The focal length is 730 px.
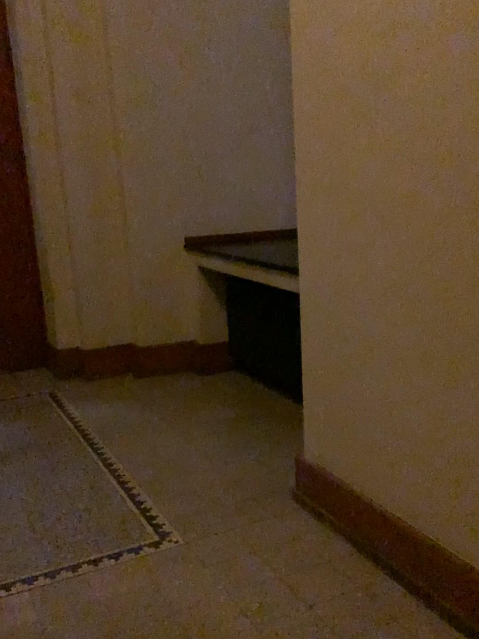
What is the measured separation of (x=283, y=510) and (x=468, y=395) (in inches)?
47.9

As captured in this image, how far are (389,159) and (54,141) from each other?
311 cm

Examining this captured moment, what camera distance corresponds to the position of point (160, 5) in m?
4.74

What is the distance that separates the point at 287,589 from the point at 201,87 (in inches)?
138

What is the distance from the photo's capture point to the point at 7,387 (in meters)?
4.96

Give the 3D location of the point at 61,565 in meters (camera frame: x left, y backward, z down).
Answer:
(0.66, -2.70, 0.91)

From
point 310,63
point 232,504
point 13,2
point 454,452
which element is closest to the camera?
point 454,452

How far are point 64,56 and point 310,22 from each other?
2.60m

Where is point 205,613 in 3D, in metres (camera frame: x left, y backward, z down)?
(0.11, -2.36, 0.96)

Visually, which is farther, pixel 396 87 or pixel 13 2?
pixel 13 2

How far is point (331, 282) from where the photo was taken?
2.70 meters

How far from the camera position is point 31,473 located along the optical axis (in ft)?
11.6

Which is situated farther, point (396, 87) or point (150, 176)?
point (150, 176)

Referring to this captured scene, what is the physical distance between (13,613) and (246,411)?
2061mm

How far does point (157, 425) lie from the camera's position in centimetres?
411

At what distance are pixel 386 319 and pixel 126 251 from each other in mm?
2932

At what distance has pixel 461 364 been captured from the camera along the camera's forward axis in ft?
6.90

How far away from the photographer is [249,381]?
4.76 m

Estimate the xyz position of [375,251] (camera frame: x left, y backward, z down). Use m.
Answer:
(-0.45, -2.41, -0.23)

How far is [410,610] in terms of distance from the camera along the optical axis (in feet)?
7.53

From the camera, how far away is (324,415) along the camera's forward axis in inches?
113

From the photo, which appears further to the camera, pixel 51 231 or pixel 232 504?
pixel 51 231

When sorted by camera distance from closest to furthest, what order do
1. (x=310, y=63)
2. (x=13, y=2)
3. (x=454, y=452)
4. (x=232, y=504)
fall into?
(x=454, y=452), (x=310, y=63), (x=232, y=504), (x=13, y=2)
